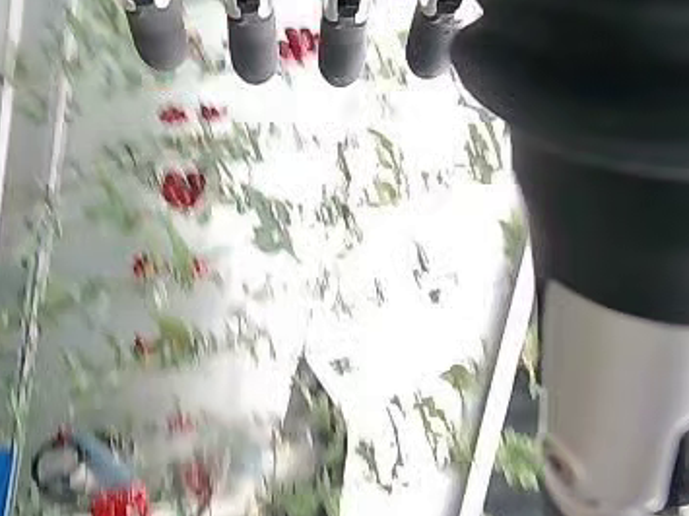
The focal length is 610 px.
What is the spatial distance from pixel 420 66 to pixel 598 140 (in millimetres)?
116

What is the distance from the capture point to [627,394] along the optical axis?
88mm

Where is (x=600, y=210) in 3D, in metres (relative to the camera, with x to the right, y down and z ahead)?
(0.032, -0.006, 0.076)

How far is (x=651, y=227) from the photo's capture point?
0.237 ft

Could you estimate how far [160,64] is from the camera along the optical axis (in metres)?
0.181

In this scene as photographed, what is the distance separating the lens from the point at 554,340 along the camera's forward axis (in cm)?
9.4

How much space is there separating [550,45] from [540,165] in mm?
18

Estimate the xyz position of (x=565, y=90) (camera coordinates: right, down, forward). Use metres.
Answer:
(0.024, -0.019, 0.067)

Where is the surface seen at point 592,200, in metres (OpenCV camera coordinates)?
(0.031, -0.007, 0.076)

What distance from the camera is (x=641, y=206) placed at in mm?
72

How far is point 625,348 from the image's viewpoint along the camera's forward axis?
0.275 ft

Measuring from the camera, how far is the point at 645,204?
7.1cm

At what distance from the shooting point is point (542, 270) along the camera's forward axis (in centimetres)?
9.0

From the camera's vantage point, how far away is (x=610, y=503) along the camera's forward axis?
102mm
